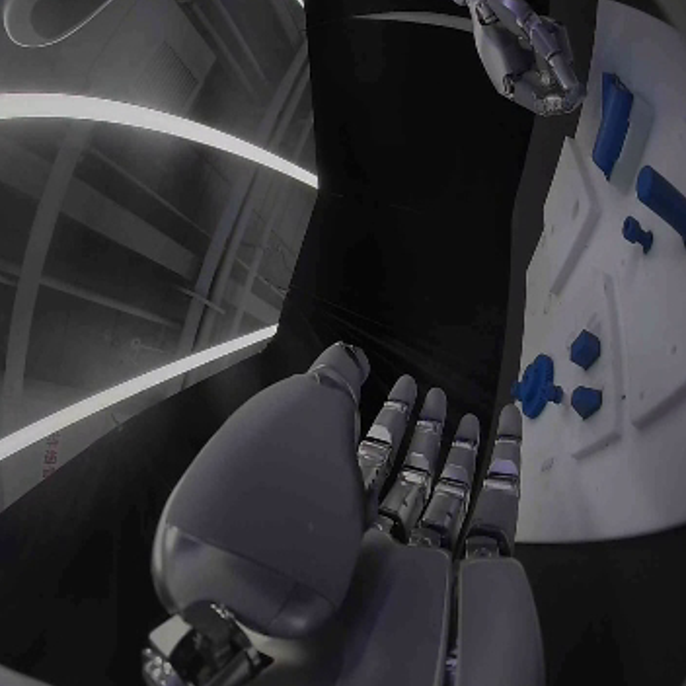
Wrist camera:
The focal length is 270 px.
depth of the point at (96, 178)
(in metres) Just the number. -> 1.48
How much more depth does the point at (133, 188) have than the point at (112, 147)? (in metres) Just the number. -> 0.28
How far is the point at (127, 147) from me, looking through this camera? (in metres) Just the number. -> 1.65
